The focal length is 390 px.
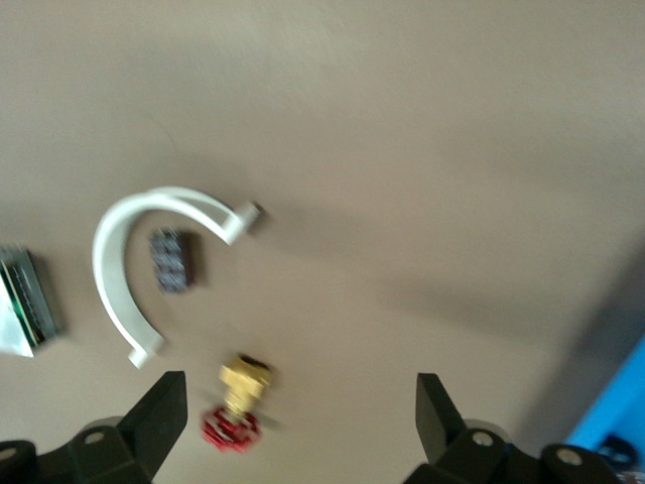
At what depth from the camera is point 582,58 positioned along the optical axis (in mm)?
204

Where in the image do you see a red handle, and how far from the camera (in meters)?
(232, 431), 0.339 meters

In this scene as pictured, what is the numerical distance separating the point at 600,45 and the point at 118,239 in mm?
360

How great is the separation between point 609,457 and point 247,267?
0.929 feet

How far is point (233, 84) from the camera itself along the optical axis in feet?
0.869

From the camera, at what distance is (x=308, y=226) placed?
284 mm

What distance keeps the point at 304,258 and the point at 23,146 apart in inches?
10.63

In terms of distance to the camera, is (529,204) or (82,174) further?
(82,174)

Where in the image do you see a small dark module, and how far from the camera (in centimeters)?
[168,259], 30.2 centimeters

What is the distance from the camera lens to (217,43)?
25.8cm

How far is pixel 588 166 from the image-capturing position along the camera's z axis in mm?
220

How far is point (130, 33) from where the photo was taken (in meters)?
0.274

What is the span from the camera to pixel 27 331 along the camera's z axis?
372 mm

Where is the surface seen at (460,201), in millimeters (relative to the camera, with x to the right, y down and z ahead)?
(85, -29, 247)

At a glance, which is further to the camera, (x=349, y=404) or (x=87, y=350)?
(x=87, y=350)

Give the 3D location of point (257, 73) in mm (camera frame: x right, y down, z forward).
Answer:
(-45, -115, 257)

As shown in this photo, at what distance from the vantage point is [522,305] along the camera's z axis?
0.847ft

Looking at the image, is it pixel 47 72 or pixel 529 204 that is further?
pixel 47 72

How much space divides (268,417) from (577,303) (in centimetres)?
27.3
